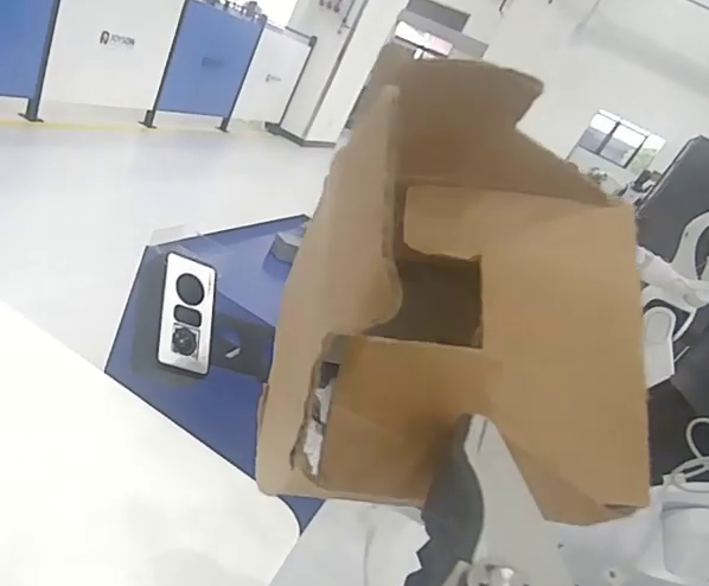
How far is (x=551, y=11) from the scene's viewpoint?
758.4 cm

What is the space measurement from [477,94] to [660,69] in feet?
26.483

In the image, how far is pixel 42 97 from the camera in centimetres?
378.5

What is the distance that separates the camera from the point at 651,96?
7320 millimetres

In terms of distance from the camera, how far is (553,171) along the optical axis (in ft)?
0.531

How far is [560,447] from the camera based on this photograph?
14.4 centimetres

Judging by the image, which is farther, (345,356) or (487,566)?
(345,356)

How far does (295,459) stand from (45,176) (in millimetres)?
3575

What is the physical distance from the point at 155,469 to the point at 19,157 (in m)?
3.298

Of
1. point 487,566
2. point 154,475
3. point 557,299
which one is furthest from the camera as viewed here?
point 154,475

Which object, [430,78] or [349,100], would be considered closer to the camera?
[430,78]

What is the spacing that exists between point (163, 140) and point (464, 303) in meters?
5.171

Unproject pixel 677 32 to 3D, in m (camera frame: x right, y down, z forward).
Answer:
(3.215, -2.611, 7.184)

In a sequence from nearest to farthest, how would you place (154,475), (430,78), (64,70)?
(430,78) < (154,475) < (64,70)

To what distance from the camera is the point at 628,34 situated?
7.359 meters

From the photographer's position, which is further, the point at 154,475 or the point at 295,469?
the point at 154,475

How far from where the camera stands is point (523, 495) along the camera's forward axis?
0.388ft

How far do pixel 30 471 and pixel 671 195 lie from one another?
3.797 metres

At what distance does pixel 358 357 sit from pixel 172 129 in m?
5.711

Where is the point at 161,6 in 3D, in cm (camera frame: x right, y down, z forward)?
(-144.6, -220.6, 446.1)

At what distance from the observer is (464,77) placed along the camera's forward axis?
0.450ft

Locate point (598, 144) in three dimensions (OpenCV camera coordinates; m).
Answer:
(2.608, -1.596, 7.559)

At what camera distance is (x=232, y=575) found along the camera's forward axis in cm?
54.8
